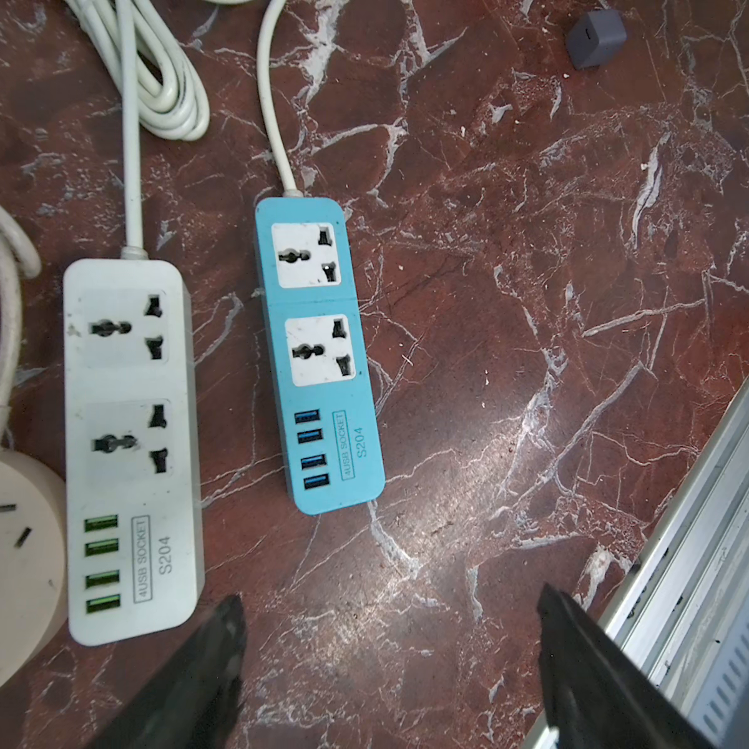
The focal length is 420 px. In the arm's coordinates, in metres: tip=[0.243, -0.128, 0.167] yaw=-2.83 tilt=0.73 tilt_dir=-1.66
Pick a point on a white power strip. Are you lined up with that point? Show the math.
White power strip: pixel (135, 544)
Where the gripper would land if lowered vertically: (304, 521)
Error right in the image ≈ -0.077 m
Error up in the image ≈ -0.002 m
Image right, in the arm's axes = (cos(yaw), sin(yaw)) = (cos(-2.83), sin(-2.83)) = (-0.952, -0.307)
Image up, in the arm's axes = (-sin(yaw), cos(yaw)) = (0.307, -0.952)
Move = error right * image right + error up * image up = -0.077 * (-0.952, -0.307) + (-0.002) * (0.307, -0.952) = (0.073, 0.026) m
Goal = tip + move = (0.243, -0.128) + (0.073, 0.026) = (0.316, -0.102) m
Length of the move = sqrt(0.073^2 + 0.026^2) = 0.077 m
Lined up (within 0.02 m)? 0.077 >= 0.02, so no
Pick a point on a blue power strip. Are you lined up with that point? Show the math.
Blue power strip: pixel (314, 323)
Where the gripper would land if lowered vertically: (304, 521)
Error right in the image ≈ -0.002 m
Error up in the image ≈ 0.099 m
Image right, in the arm's axes = (cos(yaw), sin(yaw)) = (cos(-2.83), sin(-2.83)) = (-0.952, -0.307)
Image up, in the arm's axes = (-sin(yaw), cos(yaw)) = (0.307, -0.952)
Move = error right * image right + error up * image up = -0.002 * (-0.952, -0.307) + 0.099 * (0.307, -0.952) = (0.032, -0.094) m
Goal = tip + move = (0.243, -0.128) + (0.032, -0.094) = (0.275, -0.222) m
Length of the move = sqrt(0.032^2 + (-0.094)^2) = 0.099 m
Lined up (within 0.02 m)? 0.099 >= 0.02, so no
